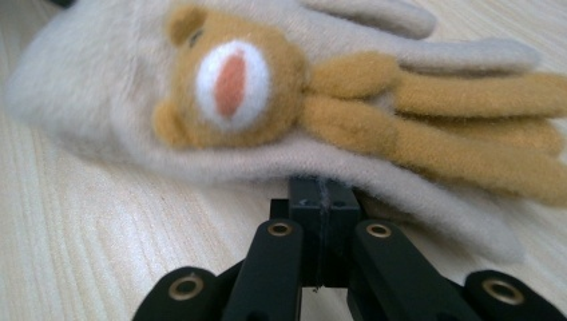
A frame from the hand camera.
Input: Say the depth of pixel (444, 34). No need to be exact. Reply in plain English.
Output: I'd say 15 cm.
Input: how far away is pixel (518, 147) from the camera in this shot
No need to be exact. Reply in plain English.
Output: Around 8 cm.
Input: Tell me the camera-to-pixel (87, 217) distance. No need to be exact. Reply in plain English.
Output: I'd estimate 12 cm.
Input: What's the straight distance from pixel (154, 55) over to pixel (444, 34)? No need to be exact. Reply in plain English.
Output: Around 14 cm, point to point.
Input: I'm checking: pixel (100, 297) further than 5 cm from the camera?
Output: Yep.
